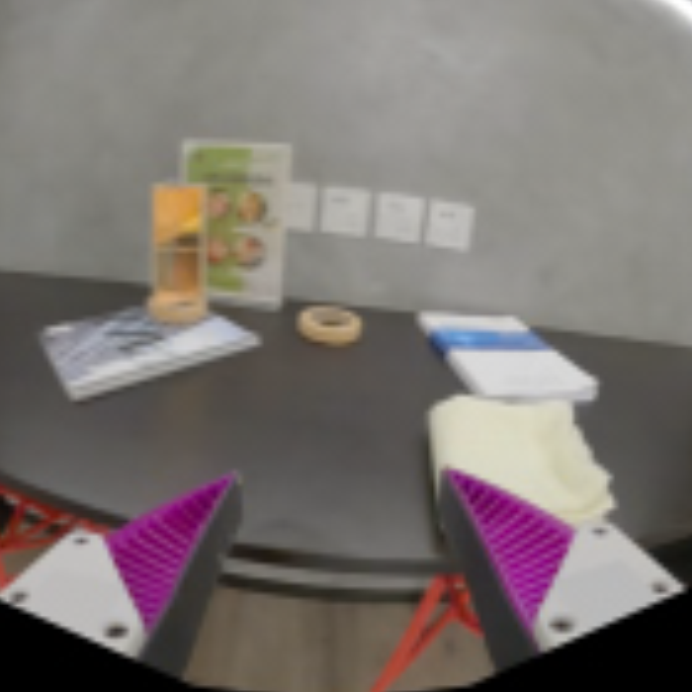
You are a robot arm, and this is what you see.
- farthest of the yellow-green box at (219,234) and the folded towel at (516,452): yellow-green box
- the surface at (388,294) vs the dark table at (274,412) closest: dark table at (274,412)
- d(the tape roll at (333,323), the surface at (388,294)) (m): 0.162
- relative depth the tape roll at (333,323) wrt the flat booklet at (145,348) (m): 0.177
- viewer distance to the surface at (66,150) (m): 0.728
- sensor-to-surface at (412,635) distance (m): 0.677
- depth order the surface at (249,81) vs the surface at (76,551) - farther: surface at (249,81)
